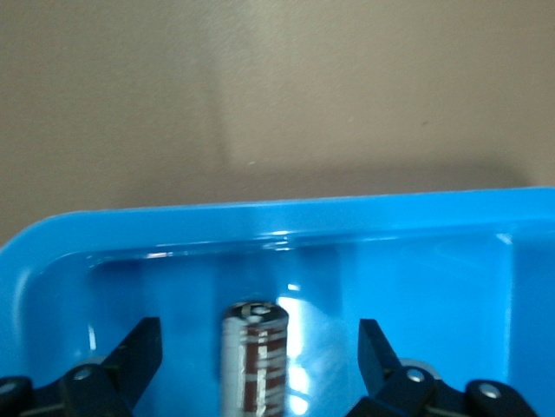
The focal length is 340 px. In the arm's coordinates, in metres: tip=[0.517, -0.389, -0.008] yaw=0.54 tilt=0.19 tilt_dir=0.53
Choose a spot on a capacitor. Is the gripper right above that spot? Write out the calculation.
Capacitor: pixel (255, 325)
Spot straight below the gripper: (259, 339)
Offset right in the picture ≈ -0.004 m
Offset up in the picture ≈ 0.020 m
Picture right, in the arm's axes = (cos(yaw), sin(yaw)) = (cos(0.54), sin(0.54)) = (0.858, 0.514)
Picture up, in the arm's axes = (-sin(yaw), cos(yaw)) = (-0.514, 0.858)
Move = offset right × picture right + offset up × picture up = -0.004 × (0.858, 0.514) + 0.020 × (-0.514, 0.858) = (-0.014, 0.015) m
Target = tip + move = (0.517, -0.389) + (-0.014, 0.015) = (0.503, -0.374) m
Distance to move = √((-0.014)² + 0.015²) = 0.021 m
Lined up (within 0.02 m)? 0.021 ≥ 0.02, so no
